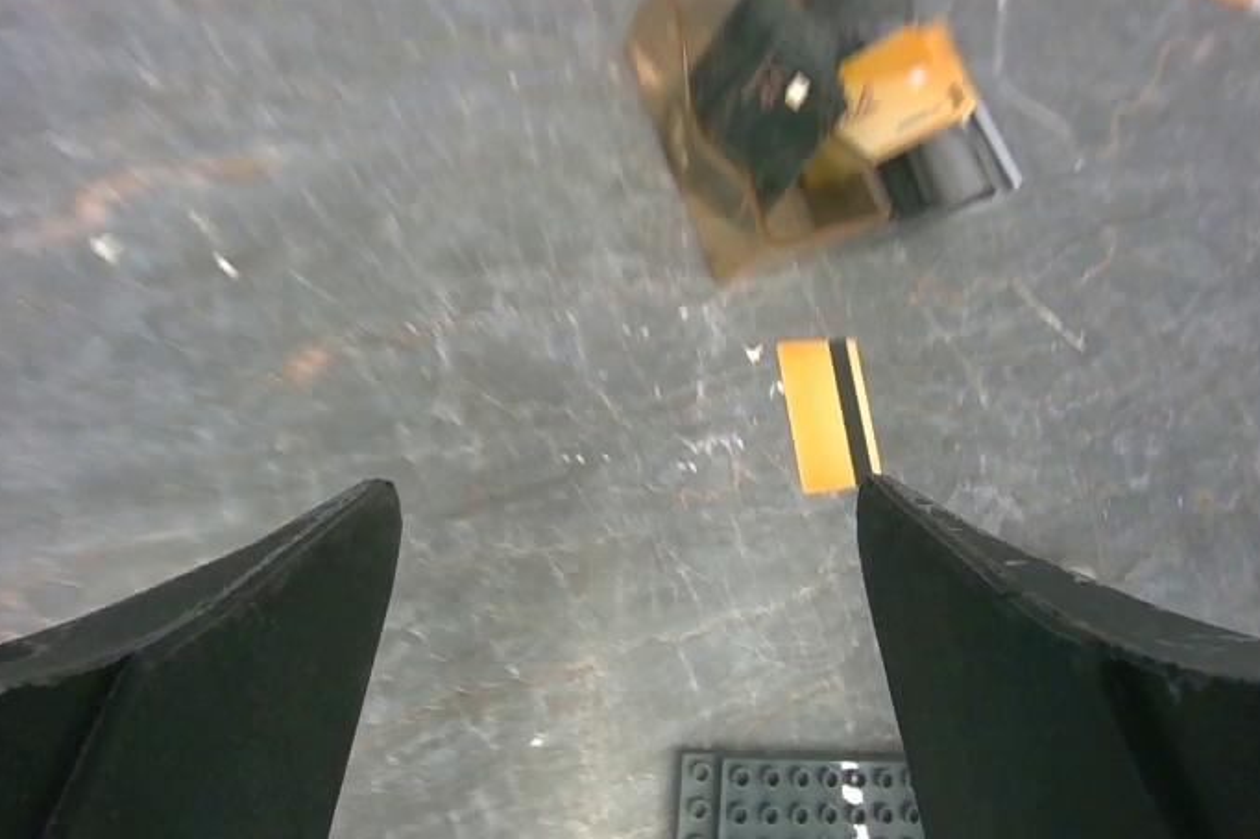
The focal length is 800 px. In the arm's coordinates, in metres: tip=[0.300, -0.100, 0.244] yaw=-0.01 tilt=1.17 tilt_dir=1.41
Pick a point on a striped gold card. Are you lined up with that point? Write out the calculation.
Striped gold card: pixel (826, 413)
Spot straight below the gripper: (458, 567)
Error right in the picture ≈ 0.200 m
Error up in the picture ≈ 0.089 m
Picture right, in the arm's axes = (cos(yaw), sin(yaw)) = (cos(-0.01), sin(-0.01)) = (1.000, -0.010)
Picture up, in the arm's axes = (-sin(yaw), cos(yaw)) = (0.010, 1.000)
Move = error right · picture right + error up · picture up = 0.200 · (1.000, -0.010) + 0.089 · (0.010, 1.000) = (0.201, 0.087) m
Target = tip + move = (0.300, -0.100) + (0.201, 0.087) = (0.501, -0.013) m
Distance to move = √(0.201² + 0.087²) = 0.219 m
Lined up (within 0.02 m)? 0.219 ≥ 0.02, so no
